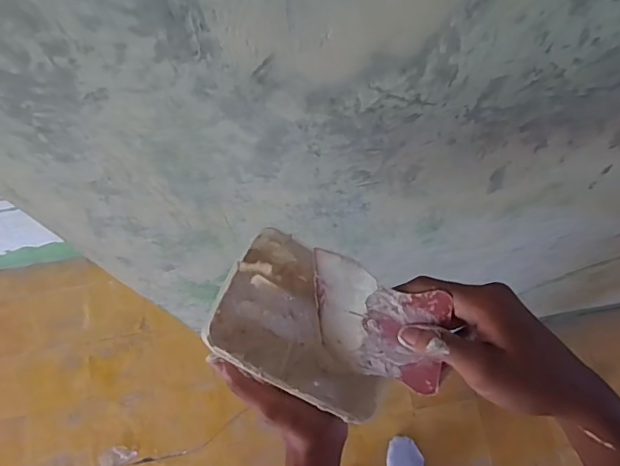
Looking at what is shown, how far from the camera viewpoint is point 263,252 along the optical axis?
42.7 cm

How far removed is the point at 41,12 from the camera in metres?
0.269

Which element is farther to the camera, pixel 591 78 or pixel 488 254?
pixel 488 254

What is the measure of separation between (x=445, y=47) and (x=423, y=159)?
0.149 metres

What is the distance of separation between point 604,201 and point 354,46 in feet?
1.606

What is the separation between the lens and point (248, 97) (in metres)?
0.353

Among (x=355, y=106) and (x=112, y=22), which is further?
(x=355, y=106)

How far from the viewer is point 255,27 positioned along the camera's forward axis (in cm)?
29.8

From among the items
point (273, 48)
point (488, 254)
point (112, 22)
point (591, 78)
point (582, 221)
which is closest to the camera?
point (112, 22)

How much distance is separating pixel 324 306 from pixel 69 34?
0.799ft

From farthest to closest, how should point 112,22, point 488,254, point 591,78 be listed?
point 488,254
point 591,78
point 112,22

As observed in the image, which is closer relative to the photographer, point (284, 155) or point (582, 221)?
point (284, 155)

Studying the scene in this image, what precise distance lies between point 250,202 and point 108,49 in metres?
0.221

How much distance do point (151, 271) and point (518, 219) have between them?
502mm

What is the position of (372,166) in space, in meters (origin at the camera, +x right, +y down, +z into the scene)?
(0.061, -0.062, 0.467)

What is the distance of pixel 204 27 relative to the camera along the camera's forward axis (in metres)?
0.292

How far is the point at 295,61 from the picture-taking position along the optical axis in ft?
1.080

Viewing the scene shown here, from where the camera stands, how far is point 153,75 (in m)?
0.320

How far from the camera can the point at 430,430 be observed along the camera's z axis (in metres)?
1.492

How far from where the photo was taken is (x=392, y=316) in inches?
13.95

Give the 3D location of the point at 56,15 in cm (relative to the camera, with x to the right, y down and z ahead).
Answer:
(-13.3, -11.3, 27.2)

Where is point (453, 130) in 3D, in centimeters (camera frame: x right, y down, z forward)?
(12.9, -8.9, 43.3)

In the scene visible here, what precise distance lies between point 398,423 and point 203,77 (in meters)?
1.437
